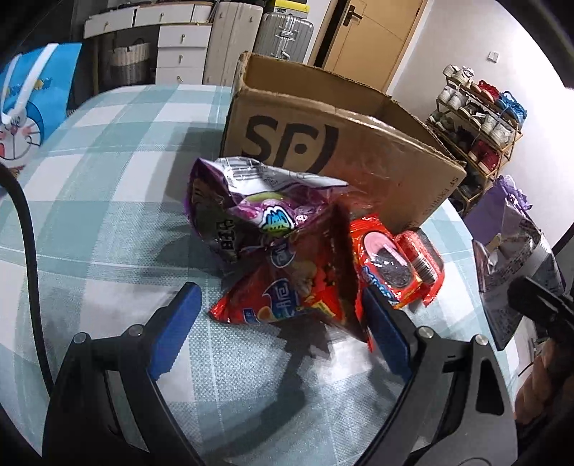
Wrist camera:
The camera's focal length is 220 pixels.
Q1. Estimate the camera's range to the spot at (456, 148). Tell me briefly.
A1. Its depth is about 1479 mm.

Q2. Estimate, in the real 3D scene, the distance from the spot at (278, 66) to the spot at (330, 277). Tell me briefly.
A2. I get 282 mm.

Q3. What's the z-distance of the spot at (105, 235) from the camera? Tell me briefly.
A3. That's 160 mm.

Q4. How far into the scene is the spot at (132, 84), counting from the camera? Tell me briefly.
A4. Around 1255 mm.

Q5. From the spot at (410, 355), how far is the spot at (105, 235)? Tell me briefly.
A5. My estimate is 238 mm.

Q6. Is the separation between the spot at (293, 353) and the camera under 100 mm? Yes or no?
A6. No

